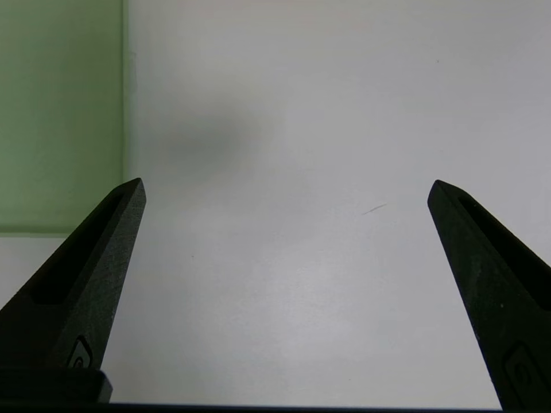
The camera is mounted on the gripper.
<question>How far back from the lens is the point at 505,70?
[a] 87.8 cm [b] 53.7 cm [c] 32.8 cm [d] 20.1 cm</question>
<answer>c</answer>
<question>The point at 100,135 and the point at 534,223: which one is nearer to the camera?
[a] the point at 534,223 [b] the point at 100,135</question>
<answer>b</answer>
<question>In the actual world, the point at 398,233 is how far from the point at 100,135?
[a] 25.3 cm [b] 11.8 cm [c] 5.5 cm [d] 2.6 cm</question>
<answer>a</answer>
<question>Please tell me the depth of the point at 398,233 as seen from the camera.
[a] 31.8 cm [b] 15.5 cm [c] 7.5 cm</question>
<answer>a</answer>
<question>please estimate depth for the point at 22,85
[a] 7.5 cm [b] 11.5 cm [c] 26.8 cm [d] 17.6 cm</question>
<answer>c</answer>
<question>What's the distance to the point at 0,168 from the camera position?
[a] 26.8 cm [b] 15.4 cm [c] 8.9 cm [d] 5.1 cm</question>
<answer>a</answer>
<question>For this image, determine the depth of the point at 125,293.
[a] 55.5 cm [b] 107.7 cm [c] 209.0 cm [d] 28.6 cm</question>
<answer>d</answer>
